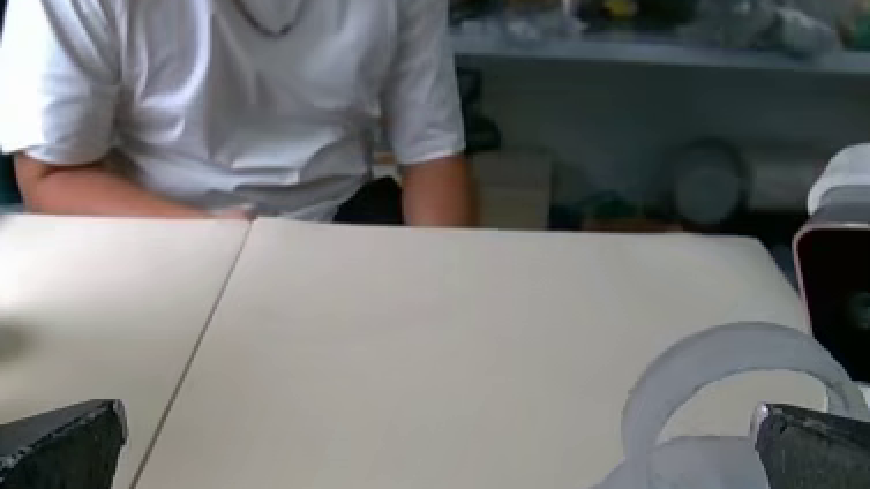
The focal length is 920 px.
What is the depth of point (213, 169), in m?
1.001
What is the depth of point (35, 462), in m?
0.077
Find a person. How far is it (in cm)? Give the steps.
Location: (231, 28)
Edges: (4, 5), (445, 20)
Size in pixels = √((445 - 4)² + (20 - 5)²) = 441 px
True size ≈ 45.9 cm
Distance = focal length · true size / size in pixels = 920 · 45.9 / 441 = 95.8 cm
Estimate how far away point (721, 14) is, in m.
1.341
